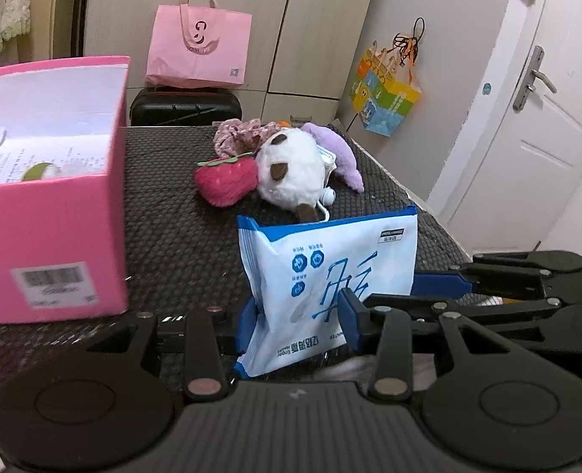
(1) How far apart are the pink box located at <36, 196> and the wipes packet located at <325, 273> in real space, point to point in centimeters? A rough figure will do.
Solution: 14
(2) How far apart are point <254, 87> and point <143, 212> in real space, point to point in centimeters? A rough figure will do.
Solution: 98
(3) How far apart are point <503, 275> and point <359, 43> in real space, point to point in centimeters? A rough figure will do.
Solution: 127
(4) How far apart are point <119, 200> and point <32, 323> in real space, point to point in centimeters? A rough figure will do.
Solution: 11
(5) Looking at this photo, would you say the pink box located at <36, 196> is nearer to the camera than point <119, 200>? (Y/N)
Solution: Y
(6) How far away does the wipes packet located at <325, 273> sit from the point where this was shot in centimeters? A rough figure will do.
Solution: 15
